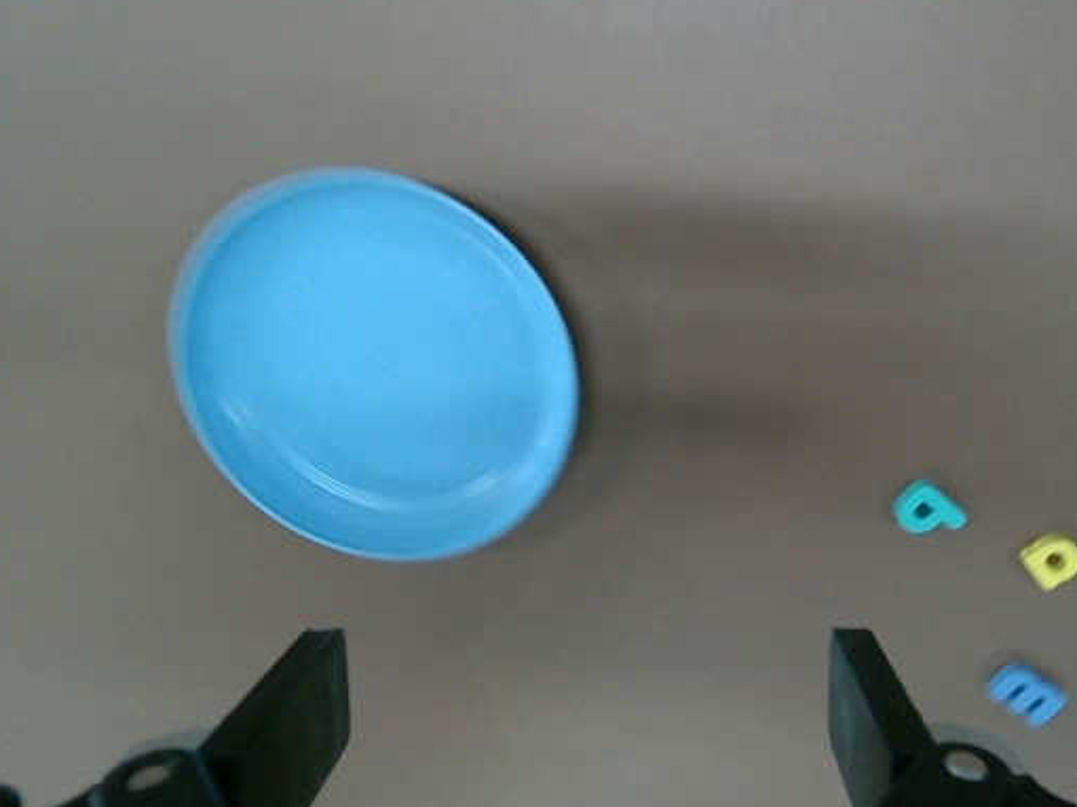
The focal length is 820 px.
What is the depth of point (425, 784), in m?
0.499
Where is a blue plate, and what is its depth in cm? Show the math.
Location: (374, 368)
Edges: (222, 212), (525, 516)
Size in the image = sqrt((525 - 222)^2 + (516 - 212)^2) = 429 px
True size ≈ 20.1 cm
Depth = focal length * true size / size in the image = 820 * 20.1 / 429 = 38.4 cm
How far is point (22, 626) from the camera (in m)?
0.486
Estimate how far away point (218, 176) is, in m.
0.395
